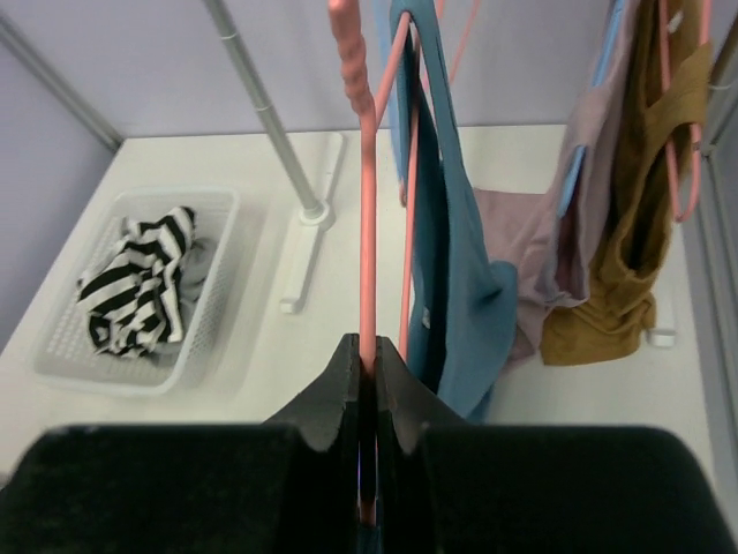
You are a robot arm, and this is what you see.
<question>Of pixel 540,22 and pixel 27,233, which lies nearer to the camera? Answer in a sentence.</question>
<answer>Between pixel 540,22 and pixel 27,233, the lens is nearest to pixel 540,22.</answer>
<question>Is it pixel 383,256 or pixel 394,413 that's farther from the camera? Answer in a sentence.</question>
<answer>In this photo, of pixel 383,256 and pixel 394,413, the more distant one is pixel 383,256.</answer>
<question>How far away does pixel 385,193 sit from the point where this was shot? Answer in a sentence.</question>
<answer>Pixel 385,193 lies at roughly 78.5 cm from the camera.</answer>
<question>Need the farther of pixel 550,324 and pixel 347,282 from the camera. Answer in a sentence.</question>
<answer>Of pixel 550,324 and pixel 347,282, the more distant from the viewpoint is pixel 347,282.</answer>
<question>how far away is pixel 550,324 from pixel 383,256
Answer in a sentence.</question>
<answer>The distance of pixel 383,256 from pixel 550,324 is about 27.0 cm.</answer>
